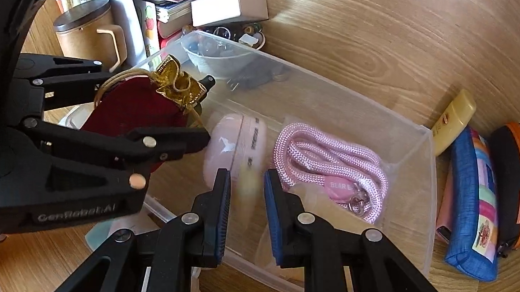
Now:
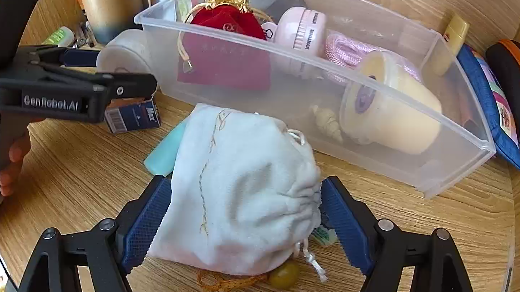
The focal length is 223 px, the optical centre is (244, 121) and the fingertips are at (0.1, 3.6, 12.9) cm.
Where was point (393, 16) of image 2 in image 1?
[373, 108]
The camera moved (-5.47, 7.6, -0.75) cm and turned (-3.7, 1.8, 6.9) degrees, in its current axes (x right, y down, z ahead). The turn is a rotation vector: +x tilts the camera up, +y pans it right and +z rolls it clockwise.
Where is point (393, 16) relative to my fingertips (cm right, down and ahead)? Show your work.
In image 1: (373, 108)
Lens distortion: too large to triangulate
Estimated depth ≈ 17.8 cm
Right of the camera ≈ 15.9 cm
Down from the camera ≈ -11.2 cm
Offset = (right, down, depth) - fingertips = (15.9, -11.2, 17.8) - (0.1, 3.6, 12.9) = (15.8, -14.8, 4.9) cm
Between the fingers? no
